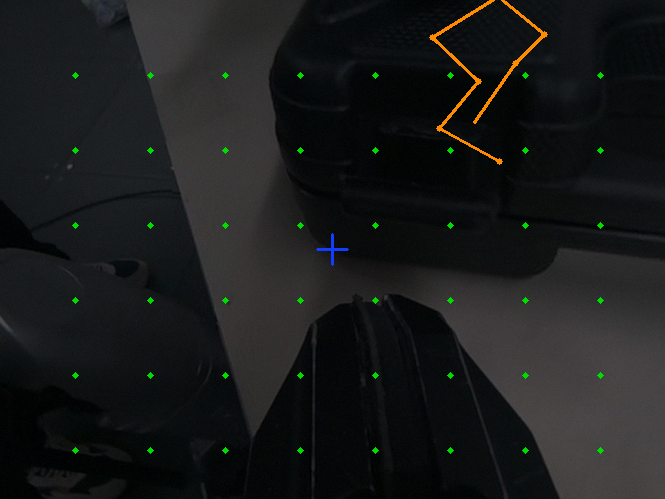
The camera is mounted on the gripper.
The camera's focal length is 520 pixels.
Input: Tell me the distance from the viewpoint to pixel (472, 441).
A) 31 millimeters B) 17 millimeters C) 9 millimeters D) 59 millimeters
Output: D
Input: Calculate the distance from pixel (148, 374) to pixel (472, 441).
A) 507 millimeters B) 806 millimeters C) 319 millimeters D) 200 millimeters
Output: C
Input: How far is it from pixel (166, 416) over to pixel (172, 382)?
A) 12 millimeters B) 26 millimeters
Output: B
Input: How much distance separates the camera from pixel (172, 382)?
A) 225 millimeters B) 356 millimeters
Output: B
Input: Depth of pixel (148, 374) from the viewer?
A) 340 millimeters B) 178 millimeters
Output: A
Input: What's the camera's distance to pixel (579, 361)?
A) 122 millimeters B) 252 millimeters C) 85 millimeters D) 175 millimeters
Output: A
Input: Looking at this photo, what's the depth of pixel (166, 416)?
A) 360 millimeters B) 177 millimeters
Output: A
